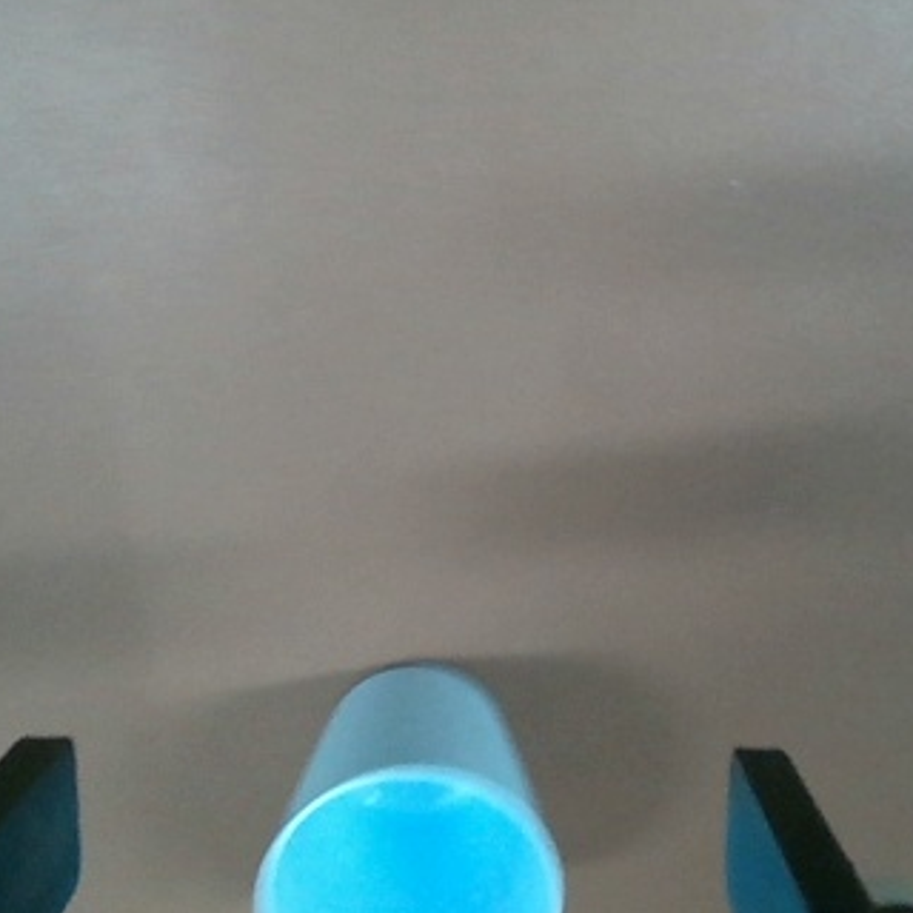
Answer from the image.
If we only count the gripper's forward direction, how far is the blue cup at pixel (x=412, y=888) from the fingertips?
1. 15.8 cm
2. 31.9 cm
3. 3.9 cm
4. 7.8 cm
1
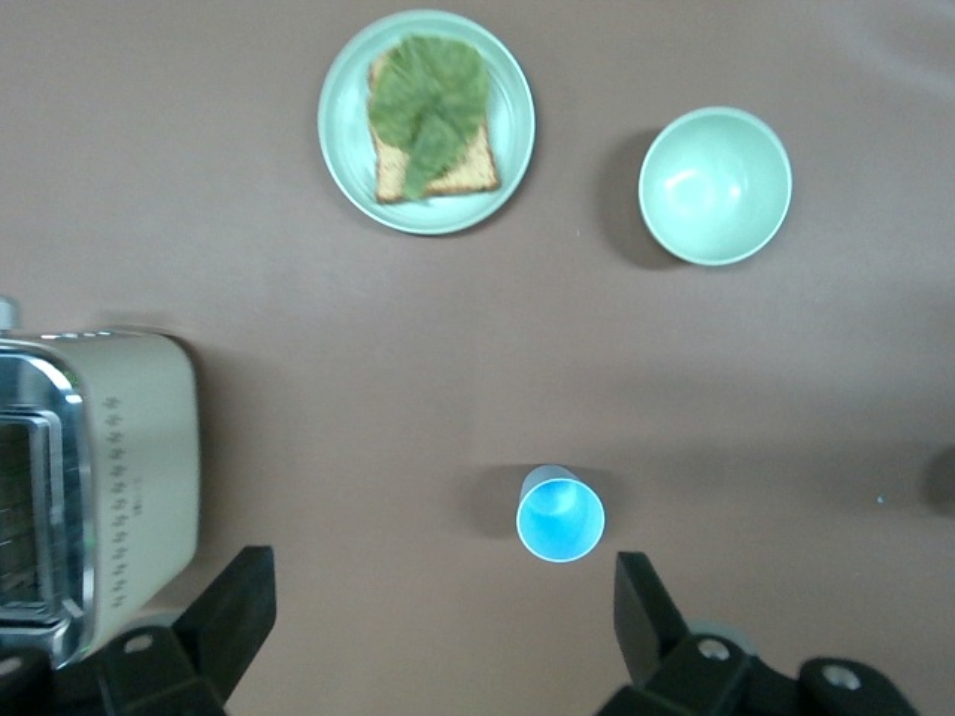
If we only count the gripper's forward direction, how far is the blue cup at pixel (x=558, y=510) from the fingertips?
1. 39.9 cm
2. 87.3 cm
1
